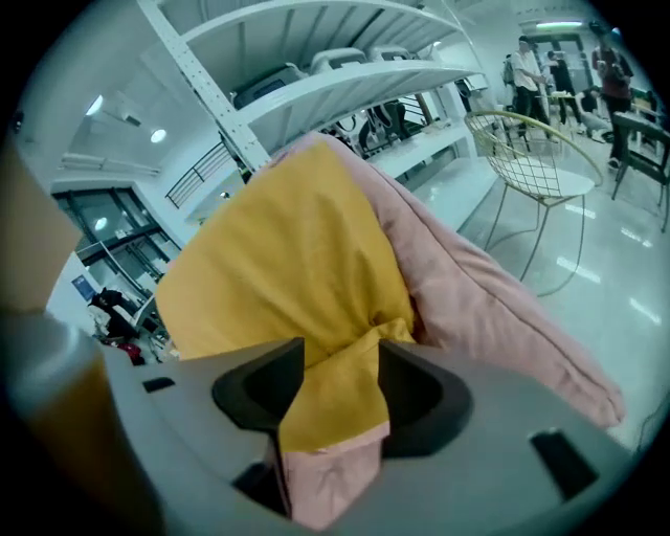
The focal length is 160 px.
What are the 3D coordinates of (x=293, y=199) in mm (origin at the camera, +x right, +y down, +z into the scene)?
(-62, -86, 195)

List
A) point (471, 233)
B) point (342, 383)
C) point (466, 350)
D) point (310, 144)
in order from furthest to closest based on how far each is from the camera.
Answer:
1. point (471, 233)
2. point (310, 144)
3. point (342, 383)
4. point (466, 350)

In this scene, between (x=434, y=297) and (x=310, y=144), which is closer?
(x=434, y=297)

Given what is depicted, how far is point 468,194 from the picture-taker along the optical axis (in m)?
0.929

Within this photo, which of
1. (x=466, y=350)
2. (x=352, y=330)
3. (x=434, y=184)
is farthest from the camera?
(x=434, y=184)

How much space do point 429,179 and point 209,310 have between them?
1.831m

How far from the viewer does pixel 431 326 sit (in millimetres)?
181

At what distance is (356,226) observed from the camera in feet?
0.644

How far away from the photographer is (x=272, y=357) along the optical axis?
0.060 metres

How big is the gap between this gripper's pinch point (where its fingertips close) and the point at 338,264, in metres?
0.101

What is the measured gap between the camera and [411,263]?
0.684 feet

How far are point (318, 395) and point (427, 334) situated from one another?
17.0cm

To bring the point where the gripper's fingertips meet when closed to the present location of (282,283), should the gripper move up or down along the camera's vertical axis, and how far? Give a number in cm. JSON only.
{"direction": "up", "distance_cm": 2.9}

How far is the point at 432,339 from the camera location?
179mm

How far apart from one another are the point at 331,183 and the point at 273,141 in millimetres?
706

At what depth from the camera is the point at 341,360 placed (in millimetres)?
184

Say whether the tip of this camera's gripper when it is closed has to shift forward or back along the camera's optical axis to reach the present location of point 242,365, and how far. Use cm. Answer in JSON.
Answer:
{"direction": "back", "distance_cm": 5.9}

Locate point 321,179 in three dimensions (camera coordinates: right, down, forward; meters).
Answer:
(-0.026, -0.119, 0.205)

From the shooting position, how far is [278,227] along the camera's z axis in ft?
0.632

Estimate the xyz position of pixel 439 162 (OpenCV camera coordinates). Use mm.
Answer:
(1045, -1074, 1328)

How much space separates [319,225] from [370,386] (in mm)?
205

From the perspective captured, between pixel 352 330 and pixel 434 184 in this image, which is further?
pixel 434 184

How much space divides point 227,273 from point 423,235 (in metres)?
0.276

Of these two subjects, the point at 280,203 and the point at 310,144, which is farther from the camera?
the point at 310,144

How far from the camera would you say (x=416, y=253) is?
204 millimetres

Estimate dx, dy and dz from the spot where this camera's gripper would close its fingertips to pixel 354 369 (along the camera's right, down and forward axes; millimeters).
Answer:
(24, 74, 63)

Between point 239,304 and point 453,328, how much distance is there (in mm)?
277
